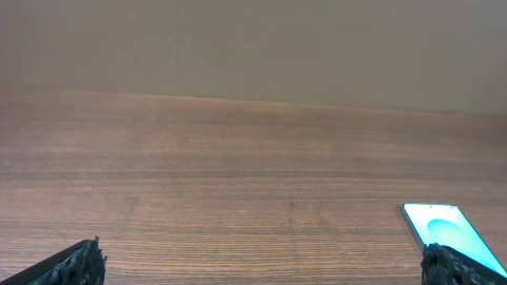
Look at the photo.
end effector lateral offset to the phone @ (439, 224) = right: 18.6cm
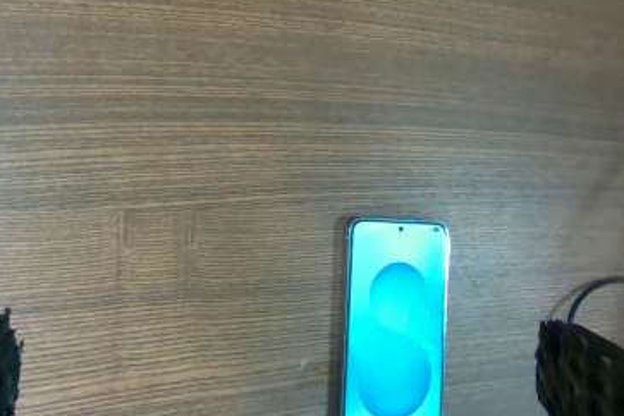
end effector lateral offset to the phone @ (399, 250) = right: 6.9cm
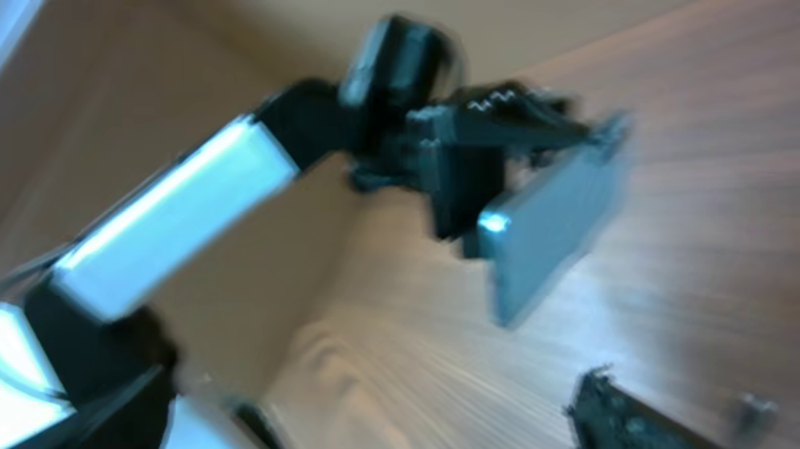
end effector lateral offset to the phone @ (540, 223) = right: 8.1cm
